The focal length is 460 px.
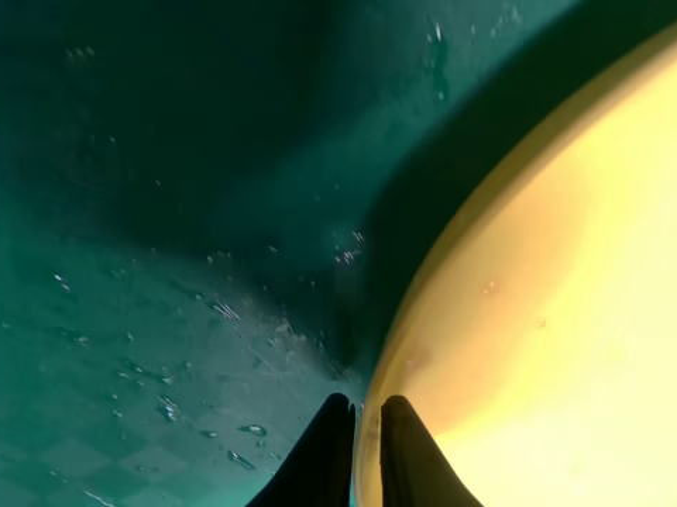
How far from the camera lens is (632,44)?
71mm

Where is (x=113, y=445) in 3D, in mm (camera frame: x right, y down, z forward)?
(-53, 46, 112)

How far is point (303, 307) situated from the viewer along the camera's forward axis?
0.092 meters

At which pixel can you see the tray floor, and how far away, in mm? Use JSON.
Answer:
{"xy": [126, 211], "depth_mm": 79}

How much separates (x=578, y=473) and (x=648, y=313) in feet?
0.204

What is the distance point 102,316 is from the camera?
0.090 m

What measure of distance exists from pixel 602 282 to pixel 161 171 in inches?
3.51

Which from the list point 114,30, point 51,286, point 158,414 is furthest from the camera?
point 158,414

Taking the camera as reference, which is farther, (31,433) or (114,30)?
(31,433)

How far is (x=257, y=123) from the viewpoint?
0.072m

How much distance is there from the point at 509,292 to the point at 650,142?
0.038 m

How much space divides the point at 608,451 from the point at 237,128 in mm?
135

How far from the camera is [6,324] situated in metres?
0.090

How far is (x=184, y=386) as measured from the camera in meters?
0.102

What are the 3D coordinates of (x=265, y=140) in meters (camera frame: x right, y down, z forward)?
(-0.011, -0.018, 0.073)

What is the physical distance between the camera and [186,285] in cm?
8.7

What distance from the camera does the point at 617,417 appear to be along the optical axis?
120 millimetres

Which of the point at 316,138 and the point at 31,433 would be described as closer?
the point at 316,138
